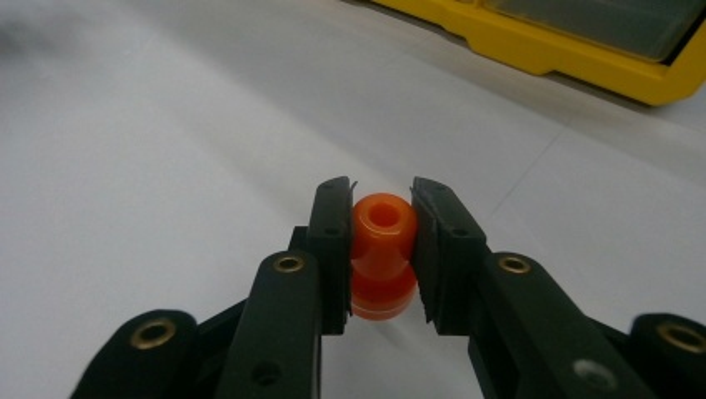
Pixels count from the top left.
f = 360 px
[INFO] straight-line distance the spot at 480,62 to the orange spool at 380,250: 21.2 centimeters
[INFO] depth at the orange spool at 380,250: 9.3 centimeters
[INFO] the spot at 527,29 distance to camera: 23.2 centimeters
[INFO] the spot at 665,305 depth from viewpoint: 14.1 centimeters
